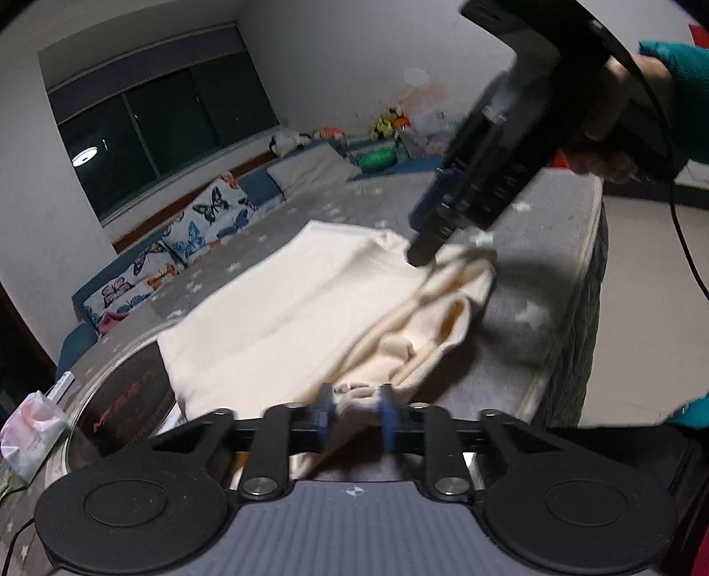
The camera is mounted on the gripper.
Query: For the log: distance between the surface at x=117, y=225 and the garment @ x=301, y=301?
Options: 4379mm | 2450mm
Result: 2450mm
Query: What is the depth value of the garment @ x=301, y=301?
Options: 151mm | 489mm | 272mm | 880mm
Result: 272mm
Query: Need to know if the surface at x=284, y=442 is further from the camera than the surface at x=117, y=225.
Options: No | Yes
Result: No
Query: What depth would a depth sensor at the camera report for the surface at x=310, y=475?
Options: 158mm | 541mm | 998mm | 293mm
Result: 158mm
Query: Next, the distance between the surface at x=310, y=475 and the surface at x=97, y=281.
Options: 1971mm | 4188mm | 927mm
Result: 1971mm
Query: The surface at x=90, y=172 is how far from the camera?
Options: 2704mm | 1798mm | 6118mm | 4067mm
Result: 1798mm
